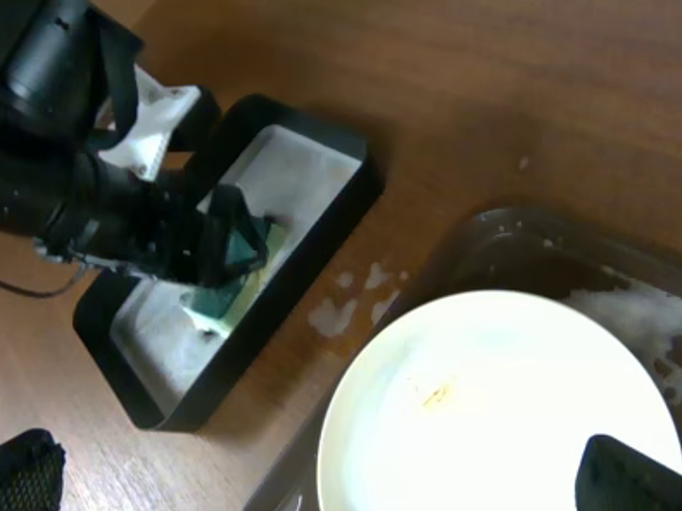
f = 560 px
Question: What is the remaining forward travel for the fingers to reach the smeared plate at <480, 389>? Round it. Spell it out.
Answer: nineteen centimetres

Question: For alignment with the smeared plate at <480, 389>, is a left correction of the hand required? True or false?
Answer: false

